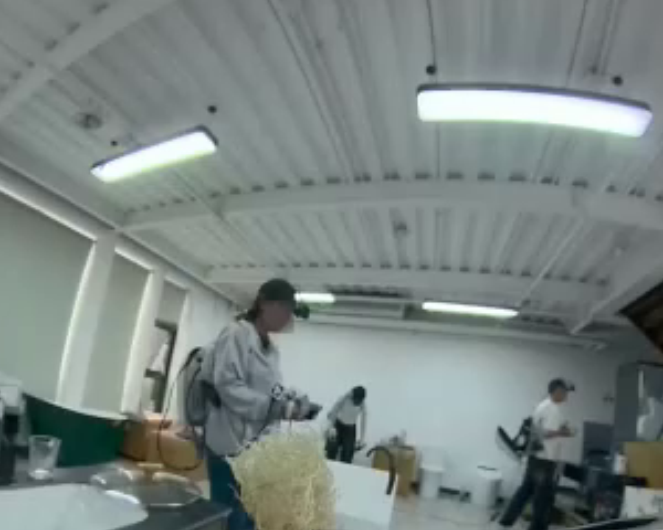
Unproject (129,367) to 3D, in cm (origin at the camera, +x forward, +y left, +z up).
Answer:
(379.8, 268.1, -125.2)

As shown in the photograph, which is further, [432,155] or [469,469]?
[469,469]

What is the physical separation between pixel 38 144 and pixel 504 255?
470.4cm

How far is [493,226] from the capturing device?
321.0 cm

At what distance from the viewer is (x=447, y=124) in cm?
225.4

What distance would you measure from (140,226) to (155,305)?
1.289 m

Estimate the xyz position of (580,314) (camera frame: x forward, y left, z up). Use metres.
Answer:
(4.023, -3.274, -0.458)

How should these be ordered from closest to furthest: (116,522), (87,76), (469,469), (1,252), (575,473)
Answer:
(116,522) < (87,76) < (1,252) < (575,473) < (469,469)

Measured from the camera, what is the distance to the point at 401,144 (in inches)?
98.06

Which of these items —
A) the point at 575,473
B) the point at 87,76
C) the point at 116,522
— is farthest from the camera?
the point at 575,473

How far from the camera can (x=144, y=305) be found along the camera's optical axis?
13.724 feet

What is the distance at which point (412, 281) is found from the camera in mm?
4260

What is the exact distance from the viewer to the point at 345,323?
5185 millimetres

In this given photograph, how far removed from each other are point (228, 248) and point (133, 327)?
5.569 ft

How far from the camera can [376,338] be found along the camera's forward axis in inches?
201.98

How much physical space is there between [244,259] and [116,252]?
1.746 m

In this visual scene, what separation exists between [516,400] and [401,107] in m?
4.276

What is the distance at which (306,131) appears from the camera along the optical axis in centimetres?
246.6

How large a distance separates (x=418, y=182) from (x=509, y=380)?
3.450 metres

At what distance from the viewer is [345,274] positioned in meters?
4.519

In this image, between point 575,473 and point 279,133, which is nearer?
point 279,133

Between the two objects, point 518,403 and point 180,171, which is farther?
point 518,403

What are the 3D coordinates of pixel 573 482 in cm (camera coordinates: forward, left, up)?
(357.2, -351.1, -269.0)
